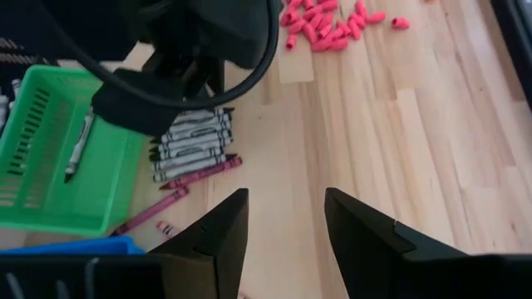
Lining my fingers up with the grey-white crayon @ [160, 165] takes a sideways move of 121 mm left.
The along-axis distance from the fingertips to the blue basket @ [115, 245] works out to 84 mm.
The sideways and vertical offset from the gripper's axis to the blue basket is 133 mm left and 95 mm down.
